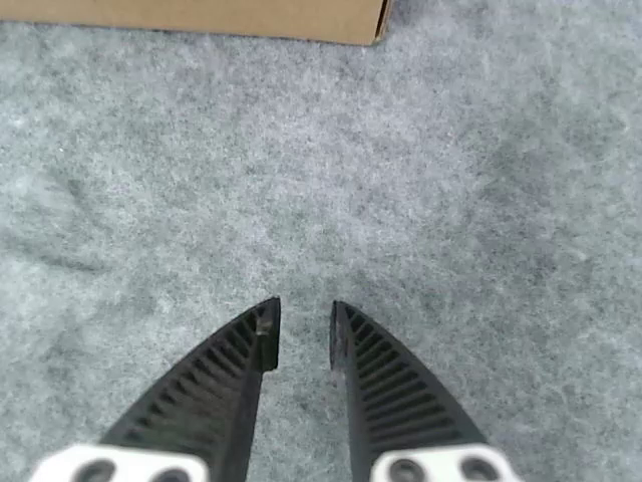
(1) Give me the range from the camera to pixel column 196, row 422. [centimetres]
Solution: 8.2 centimetres
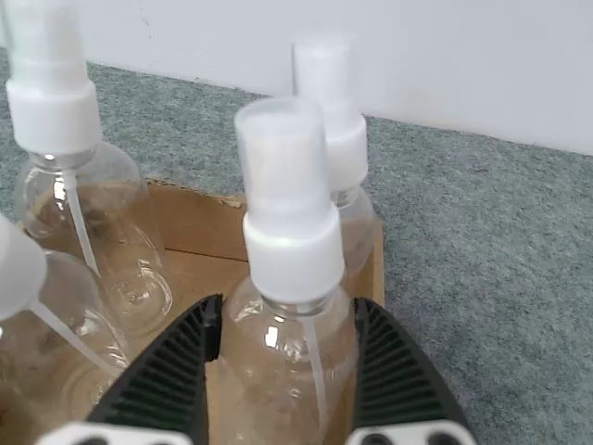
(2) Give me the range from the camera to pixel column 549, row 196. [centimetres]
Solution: 33.2 centimetres
